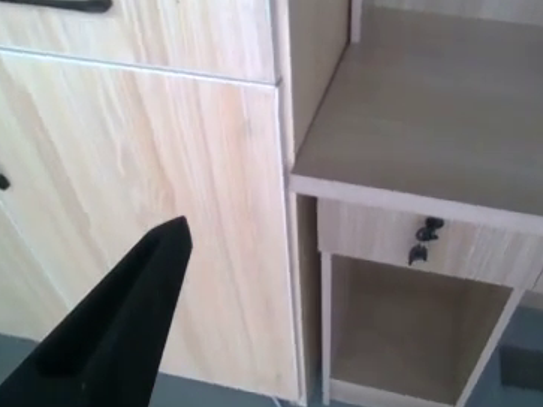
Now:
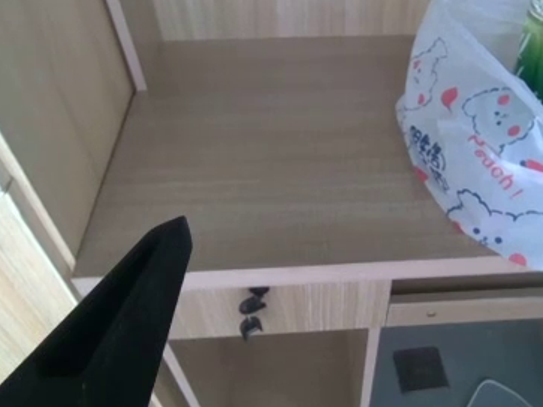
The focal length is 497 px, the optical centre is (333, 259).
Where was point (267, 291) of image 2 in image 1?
[441, 225]
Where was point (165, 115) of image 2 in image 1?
[376, 66]
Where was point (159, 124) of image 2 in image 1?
[371, 72]
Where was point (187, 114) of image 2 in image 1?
[395, 68]
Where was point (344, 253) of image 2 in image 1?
[523, 204]
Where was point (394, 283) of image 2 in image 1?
out of view
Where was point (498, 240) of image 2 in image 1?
out of view
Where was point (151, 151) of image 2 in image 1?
[363, 92]
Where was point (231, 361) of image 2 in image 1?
[351, 310]
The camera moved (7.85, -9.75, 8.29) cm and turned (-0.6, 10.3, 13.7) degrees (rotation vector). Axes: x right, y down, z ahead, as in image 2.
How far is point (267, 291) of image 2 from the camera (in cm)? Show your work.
Same point in image 1: (441, 225)
Lens distortion: small
Without the rotation = (441, 225) rotated by (0.6, -10.3, -13.7) degrees = (339, 207)
Parallax in y = 207 - 291 = -84 px
Pixels from centre = 207 - 259 = -52 px
Depth = (focal length × move down - pixels from centre × move ahead) / parallax = (497 × (-9.75) - (-52) × 8.29) / (-84) = (-4845.75 - (-431.08)) / (-84) = -4414.67 / (-84) = 52.6 cm
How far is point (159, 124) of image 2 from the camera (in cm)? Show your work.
Same point in image 1: (371, 72)
Lens distortion: small
Without the rotation = (371, 72) rotated by (0.6, -10.3, -13.7) degrees = (235, 71)
Parallax in x = 235 - 159 = 76 px
Pixels from centre = 235 - 333 = -98 px
Depth = (focal length × move right - pixels from centre × move ahead) / parallax = (497 × 7.85 - (-98) × 8.29) / 76 = (3901.45 - (-812.42)) / 76 = 4713.87 / 76 = 62.0 cm
